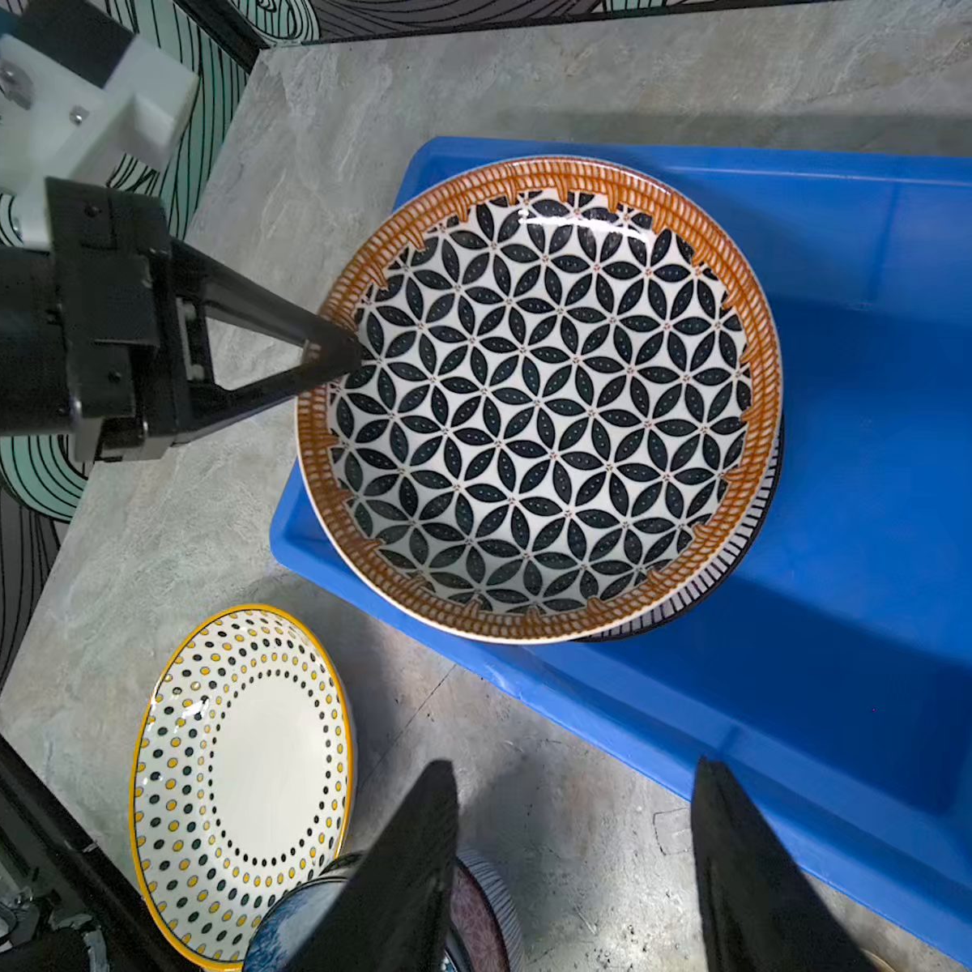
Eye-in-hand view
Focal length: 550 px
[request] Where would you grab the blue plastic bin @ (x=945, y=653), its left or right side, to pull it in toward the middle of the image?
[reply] left
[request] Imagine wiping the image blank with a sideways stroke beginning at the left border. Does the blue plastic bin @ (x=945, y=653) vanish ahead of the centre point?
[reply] no
